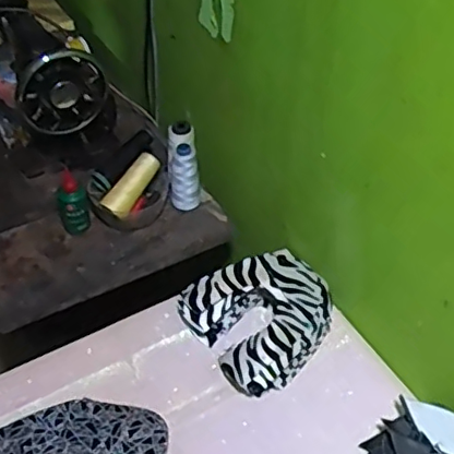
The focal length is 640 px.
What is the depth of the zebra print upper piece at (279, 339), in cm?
83.3
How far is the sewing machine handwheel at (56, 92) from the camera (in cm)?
96.7
